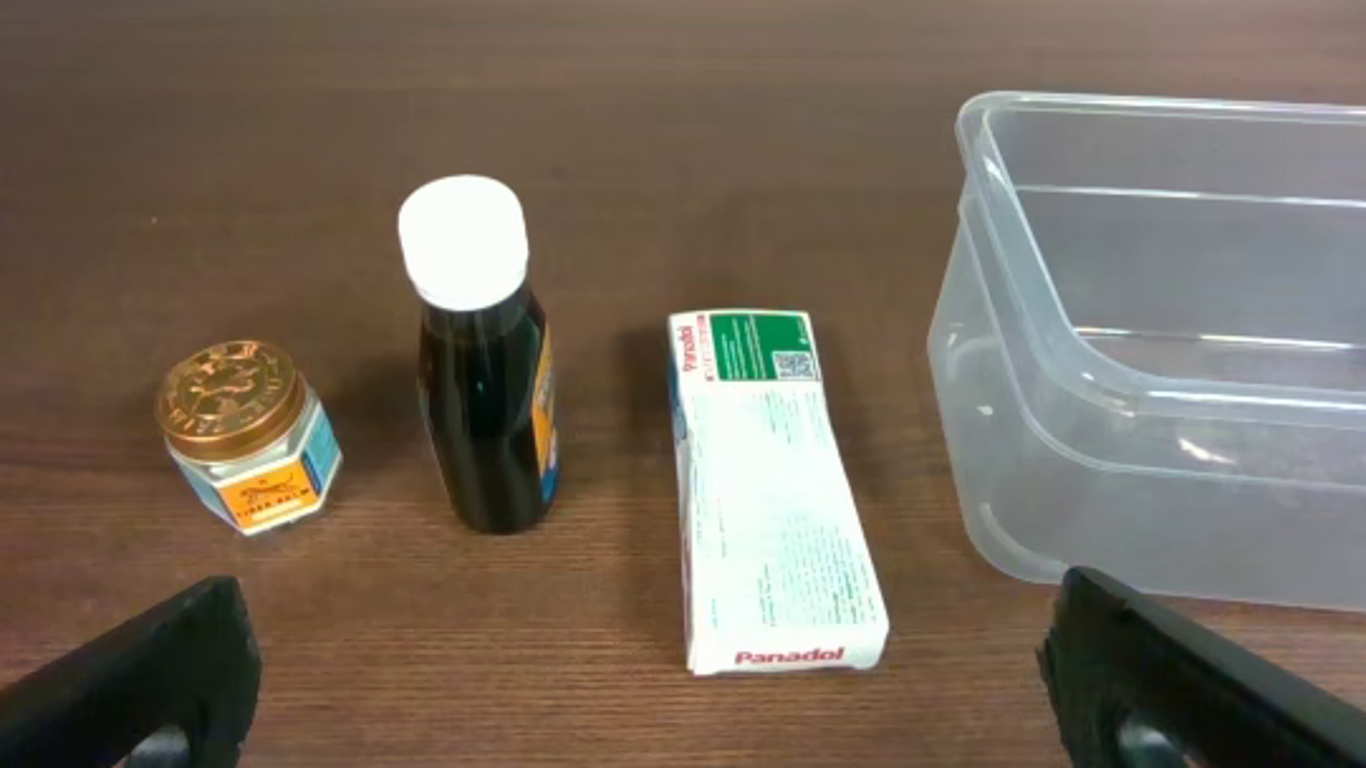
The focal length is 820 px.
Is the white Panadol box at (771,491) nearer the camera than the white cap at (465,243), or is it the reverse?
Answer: the white cap
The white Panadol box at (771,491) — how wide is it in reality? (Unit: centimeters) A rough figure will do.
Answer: around 5 cm
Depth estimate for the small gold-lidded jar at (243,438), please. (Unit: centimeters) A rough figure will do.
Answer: around 23 cm
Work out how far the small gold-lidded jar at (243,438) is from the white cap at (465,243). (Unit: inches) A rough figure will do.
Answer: around 4 in
